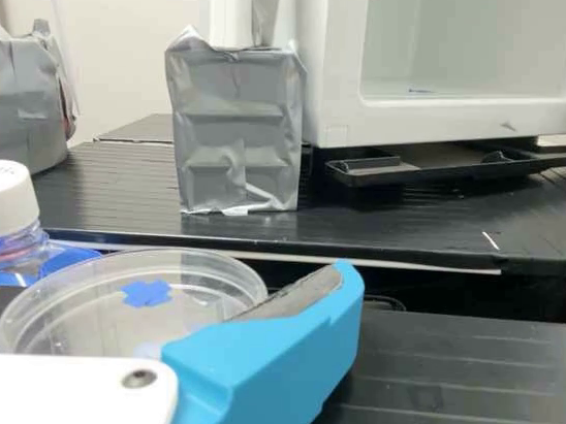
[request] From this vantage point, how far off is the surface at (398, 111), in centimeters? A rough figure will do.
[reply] About 37cm.
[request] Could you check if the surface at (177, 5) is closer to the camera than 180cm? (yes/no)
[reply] Yes.
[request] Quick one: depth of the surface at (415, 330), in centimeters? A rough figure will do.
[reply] About 19cm.
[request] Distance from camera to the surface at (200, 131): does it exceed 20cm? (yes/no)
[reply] Yes.
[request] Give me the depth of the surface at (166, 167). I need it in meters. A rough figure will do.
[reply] About 0.45m.
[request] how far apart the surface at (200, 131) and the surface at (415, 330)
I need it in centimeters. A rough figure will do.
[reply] About 19cm.
